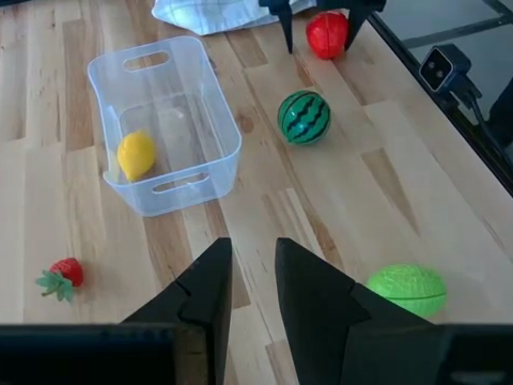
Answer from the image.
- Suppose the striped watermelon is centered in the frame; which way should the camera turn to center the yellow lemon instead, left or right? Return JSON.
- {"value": "left"}
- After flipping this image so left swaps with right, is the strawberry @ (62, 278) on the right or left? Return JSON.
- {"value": "right"}
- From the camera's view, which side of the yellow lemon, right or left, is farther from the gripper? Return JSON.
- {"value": "left"}
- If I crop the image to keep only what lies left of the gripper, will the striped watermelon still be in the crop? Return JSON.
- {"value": "no"}
